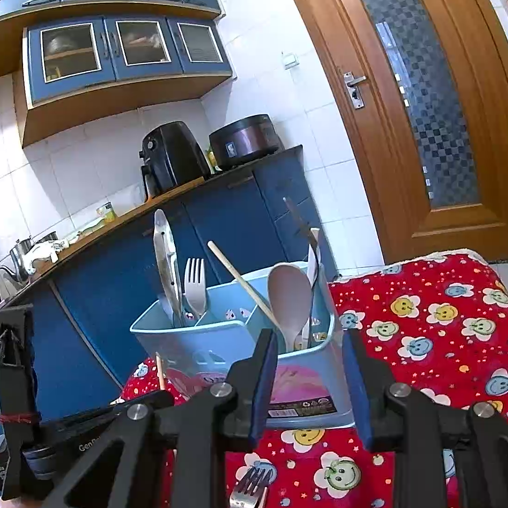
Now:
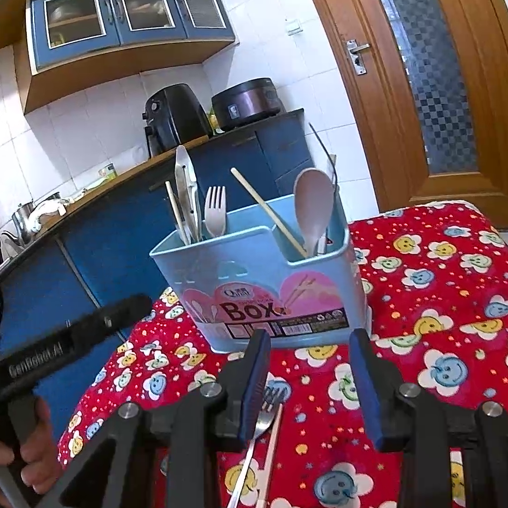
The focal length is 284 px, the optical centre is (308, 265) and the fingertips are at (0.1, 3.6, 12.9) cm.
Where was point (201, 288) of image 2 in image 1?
[182, 369]
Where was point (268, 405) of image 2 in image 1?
[253, 486]
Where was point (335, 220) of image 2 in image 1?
[320, 304]
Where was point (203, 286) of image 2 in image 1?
[184, 367]
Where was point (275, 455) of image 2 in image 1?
out of view
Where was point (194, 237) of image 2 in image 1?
[175, 310]
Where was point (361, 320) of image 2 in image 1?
[350, 404]
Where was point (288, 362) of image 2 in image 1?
[274, 445]
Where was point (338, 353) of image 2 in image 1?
[324, 440]
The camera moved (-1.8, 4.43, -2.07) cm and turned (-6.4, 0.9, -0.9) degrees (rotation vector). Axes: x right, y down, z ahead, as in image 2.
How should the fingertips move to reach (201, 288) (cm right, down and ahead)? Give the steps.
Same point in image 1: (182, 369)
Lens distortion: too large to triangulate
Depth ≈ 25.2 cm
Right of the camera ≈ -10.0 cm
Down from the camera ≈ 2.1 cm
From the fingertips = (right, down, depth) − fingertips = (-10.0, 2.1, 25.2) − (0.1, 3.6, 12.9) = (-10.1, -1.5, 12.3) cm
Would the fingertips close on that exact spot? no
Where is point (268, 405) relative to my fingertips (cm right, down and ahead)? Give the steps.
Same point in image 1: (253, 486)
Lens distortion: too large to triangulate
Depth ≈ 22.0 cm
Right of the camera ≈ -3.4 cm
Down from the camera ≈ 12.0 cm
From the fingertips = (right, down, depth) − fingertips = (-3.4, 12.0, 22.0) − (0.1, 3.6, 12.9) = (-3.5, 8.4, 9.1) cm
Would the fingertips close on that exact spot? no
